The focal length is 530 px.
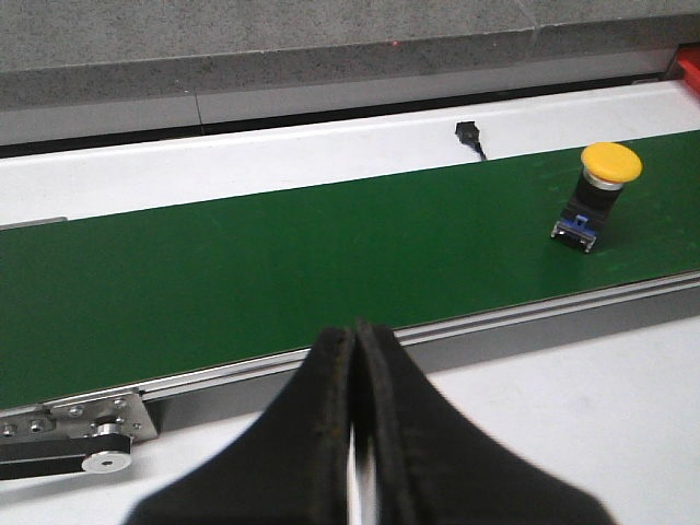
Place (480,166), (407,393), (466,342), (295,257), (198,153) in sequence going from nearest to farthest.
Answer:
(407,393) < (295,257) < (466,342) < (480,166) < (198,153)

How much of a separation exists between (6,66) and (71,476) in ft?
1.22

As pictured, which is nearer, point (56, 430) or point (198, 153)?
point (56, 430)

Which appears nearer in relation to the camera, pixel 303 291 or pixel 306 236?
pixel 303 291

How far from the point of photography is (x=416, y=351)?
1.393 feet

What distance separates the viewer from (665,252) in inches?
15.80

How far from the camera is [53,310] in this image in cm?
35.6

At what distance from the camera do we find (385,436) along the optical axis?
2.89 inches

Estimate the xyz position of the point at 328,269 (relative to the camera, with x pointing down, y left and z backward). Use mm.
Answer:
(23, 16, -386)

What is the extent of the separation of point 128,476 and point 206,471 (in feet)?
1.13

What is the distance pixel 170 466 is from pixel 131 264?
0.14m

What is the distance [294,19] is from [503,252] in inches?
13.80

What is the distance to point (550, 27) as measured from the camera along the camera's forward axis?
1.934ft

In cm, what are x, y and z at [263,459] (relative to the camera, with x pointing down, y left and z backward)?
(2.7, 1.1, -6.6)

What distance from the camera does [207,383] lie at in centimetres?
34.1

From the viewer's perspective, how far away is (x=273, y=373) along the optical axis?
0.35 meters

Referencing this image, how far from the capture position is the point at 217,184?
1.788 feet

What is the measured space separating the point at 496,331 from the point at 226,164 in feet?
1.05

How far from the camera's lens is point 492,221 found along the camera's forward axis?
42.1cm

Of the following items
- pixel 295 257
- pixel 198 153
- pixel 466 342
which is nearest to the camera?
pixel 295 257

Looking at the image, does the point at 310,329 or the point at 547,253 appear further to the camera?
the point at 547,253

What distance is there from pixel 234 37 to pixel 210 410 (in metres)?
0.36

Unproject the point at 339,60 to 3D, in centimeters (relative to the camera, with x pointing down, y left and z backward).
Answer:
(-18.5, 1.2, -56.1)
